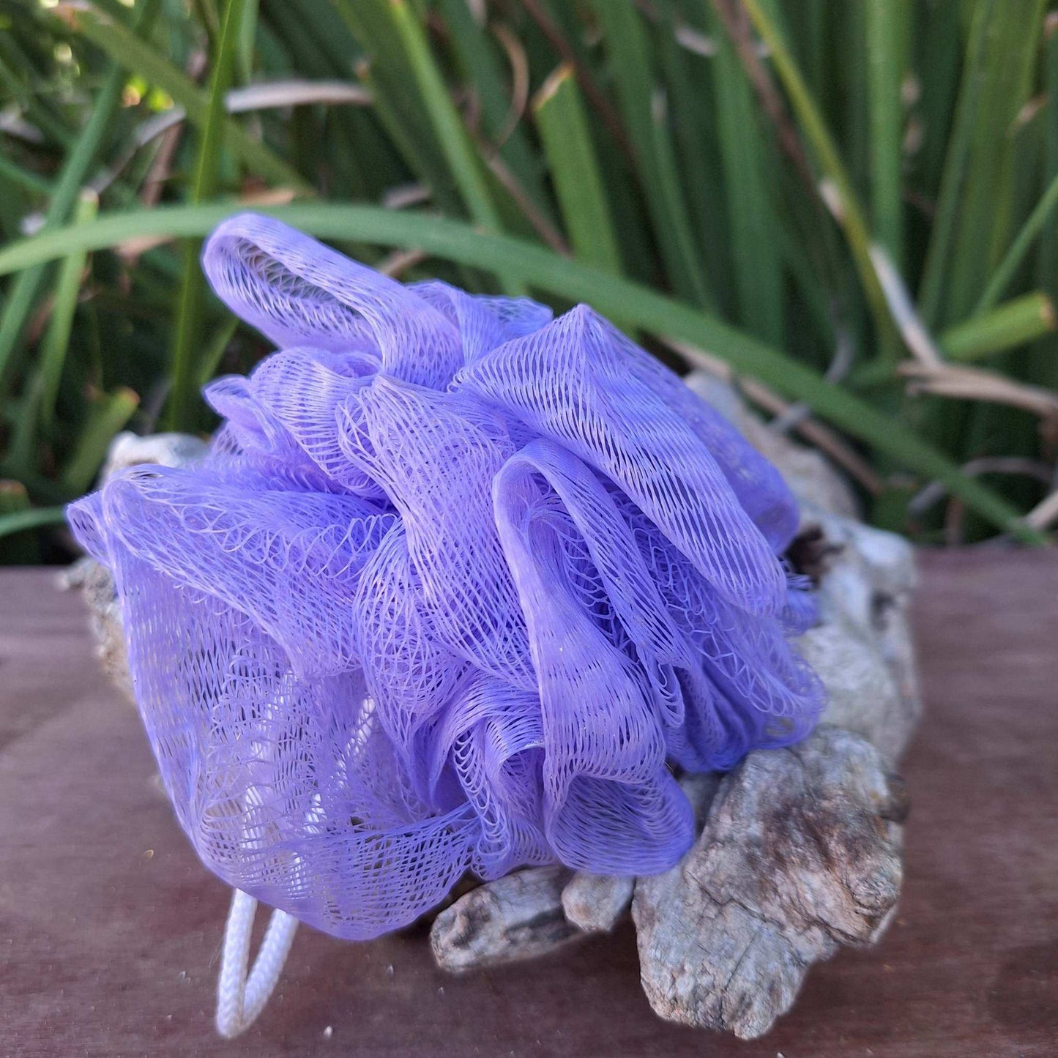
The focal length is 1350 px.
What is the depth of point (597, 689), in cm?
20.1
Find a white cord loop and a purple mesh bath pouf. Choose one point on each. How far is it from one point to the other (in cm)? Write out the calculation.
White cord loop: pixel (237, 962), depth ≈ 21.6 cm
Purple mesh bath pouf: pixel (444, 591), depth ≈ 20.4 cm
Gap across the image ≈ 6.9 cm
Depth gap = 21.6 - 20.4 = 1.2 cm
Total distance = √(gap across the image² + depth gap²) = √(6.9² + 1.2²) = 7.0 cm
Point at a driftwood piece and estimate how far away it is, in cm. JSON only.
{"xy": [774, 884], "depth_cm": 21.2}
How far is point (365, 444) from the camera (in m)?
0.212
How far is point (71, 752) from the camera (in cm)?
28.6
